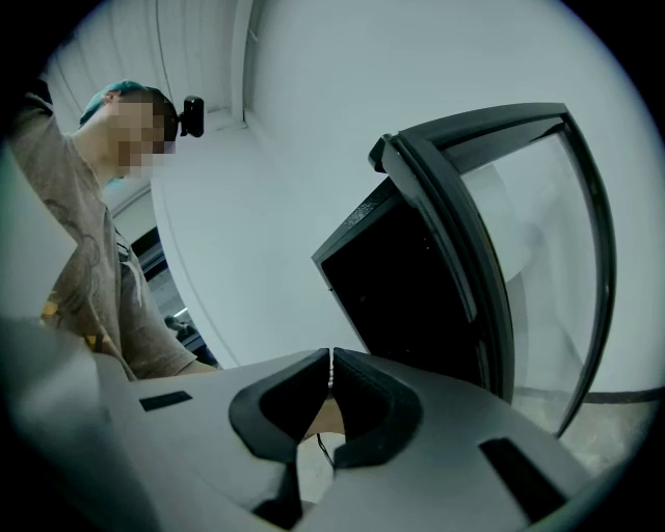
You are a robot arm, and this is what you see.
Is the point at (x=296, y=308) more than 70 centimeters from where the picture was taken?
Yes.

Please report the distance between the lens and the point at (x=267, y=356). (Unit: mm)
874 millimeters.

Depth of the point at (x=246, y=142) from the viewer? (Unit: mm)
1072 millimeters.

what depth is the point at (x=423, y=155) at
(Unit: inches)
3.1 inches.

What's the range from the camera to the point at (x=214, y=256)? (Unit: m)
0.868 meters.

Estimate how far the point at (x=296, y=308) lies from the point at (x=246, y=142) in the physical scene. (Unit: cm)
148.5 centimeters.

